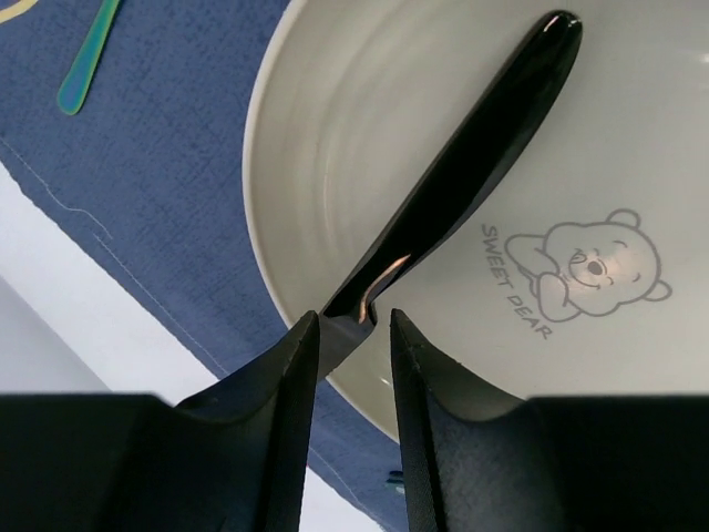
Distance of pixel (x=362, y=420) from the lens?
about 23 cm

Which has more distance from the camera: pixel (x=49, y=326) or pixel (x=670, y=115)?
pixel (x=49, y=326)

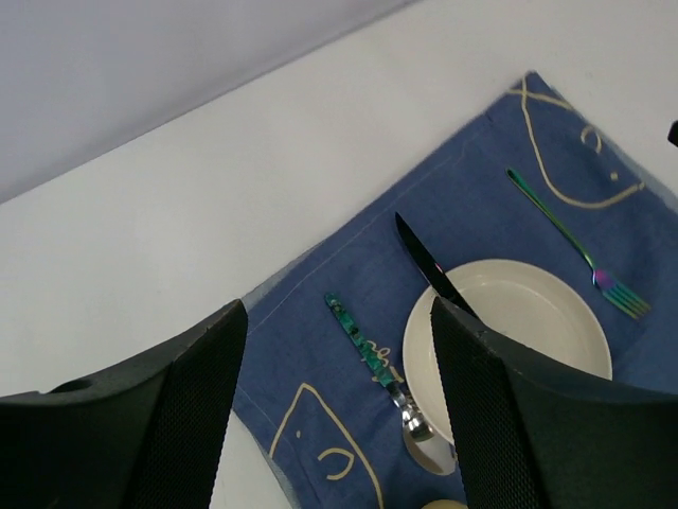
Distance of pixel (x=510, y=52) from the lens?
about 56 cm

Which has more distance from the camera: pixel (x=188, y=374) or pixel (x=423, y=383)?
pixel (x=423, y=383)

